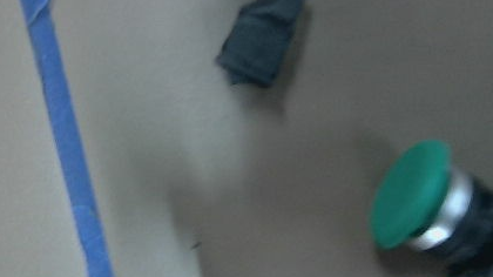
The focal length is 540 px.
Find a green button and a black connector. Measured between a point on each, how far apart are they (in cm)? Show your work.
Green button: at (411, 194), depth ≈ 17.1 cm
Black connector: at (254, 49), depth ≈ 18.0 cm
Offset in the image plane ≈ 6.8 cm
Depth offset = 18.0 - 17.1 = 0.9 cm
Total distance = √(offset in the image plane² + depth offset²) = √(6.8² + 0.9²) = 6.9 cm
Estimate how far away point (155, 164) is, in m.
0.203
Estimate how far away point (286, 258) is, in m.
0.208
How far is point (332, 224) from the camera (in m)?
0.205
